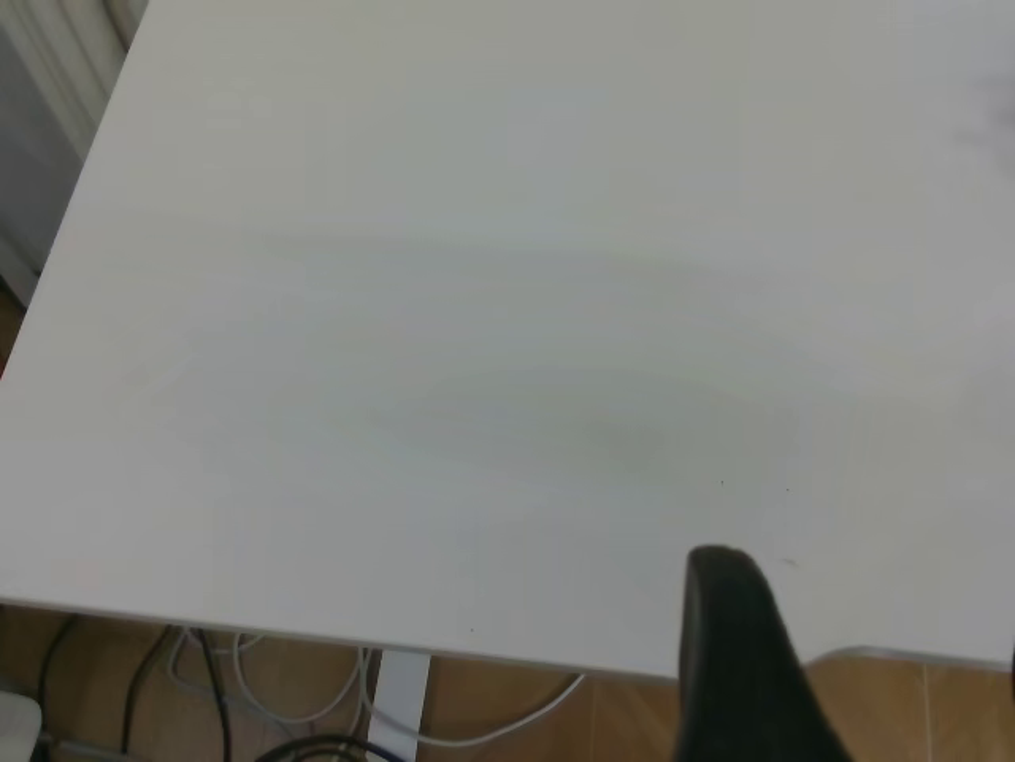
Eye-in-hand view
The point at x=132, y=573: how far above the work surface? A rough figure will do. 0 cm.
